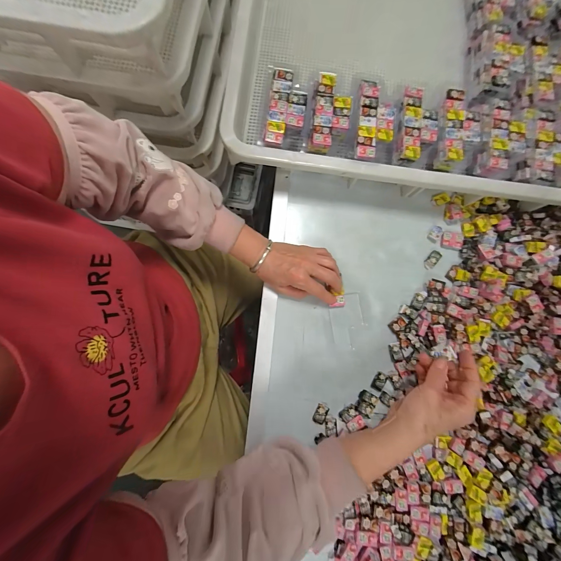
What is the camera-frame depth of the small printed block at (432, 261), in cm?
43.0
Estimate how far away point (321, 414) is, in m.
0.38
